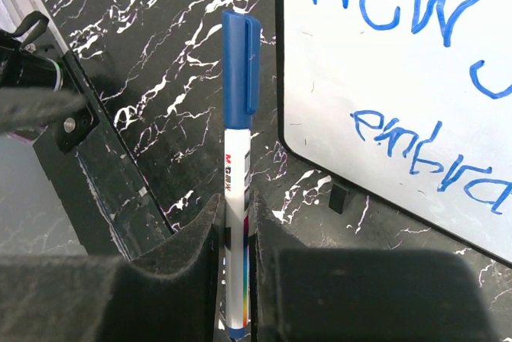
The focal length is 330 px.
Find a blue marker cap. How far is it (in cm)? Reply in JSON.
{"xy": [241, 26], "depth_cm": 11.1}
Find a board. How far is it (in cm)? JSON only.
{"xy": [429, 66], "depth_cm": 16.4}
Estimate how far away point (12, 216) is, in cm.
46.4
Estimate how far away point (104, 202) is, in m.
0.402
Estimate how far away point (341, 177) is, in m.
0.279
